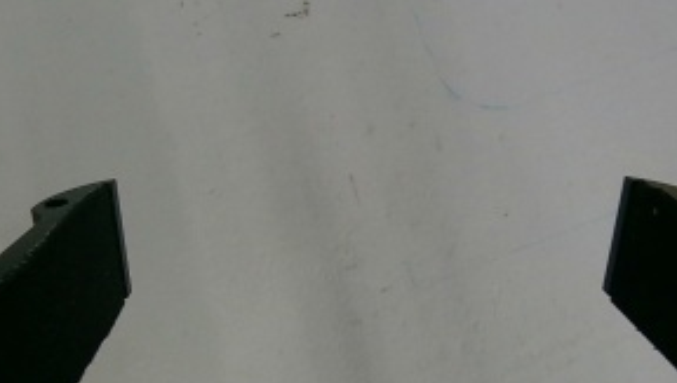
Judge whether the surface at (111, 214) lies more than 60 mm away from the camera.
yes

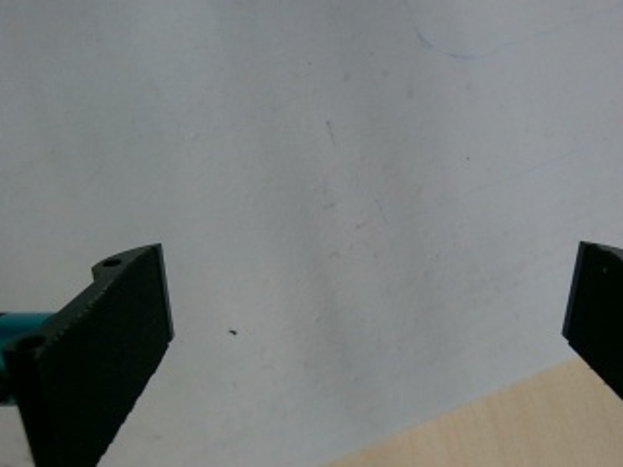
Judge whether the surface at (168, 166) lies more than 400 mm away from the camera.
no

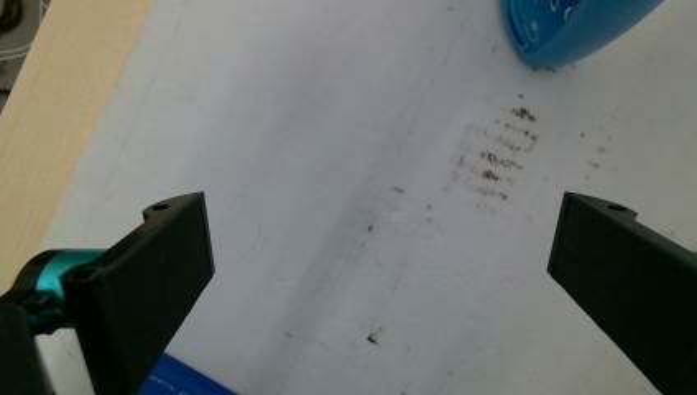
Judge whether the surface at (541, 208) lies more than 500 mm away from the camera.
no

